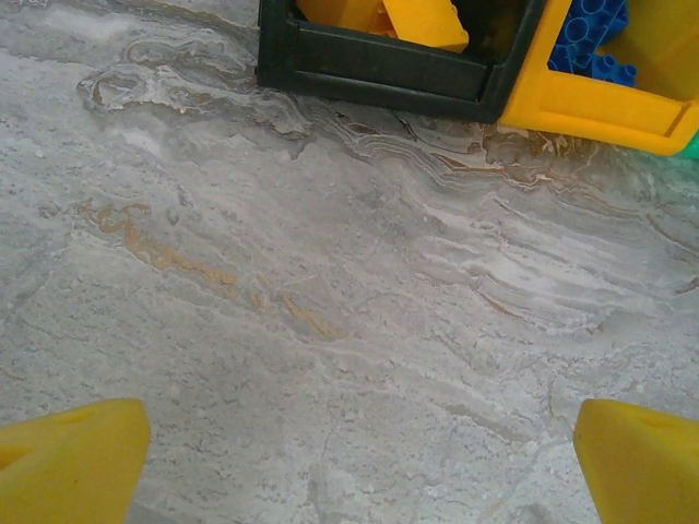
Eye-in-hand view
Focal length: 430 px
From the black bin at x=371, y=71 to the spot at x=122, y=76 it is 5 in.
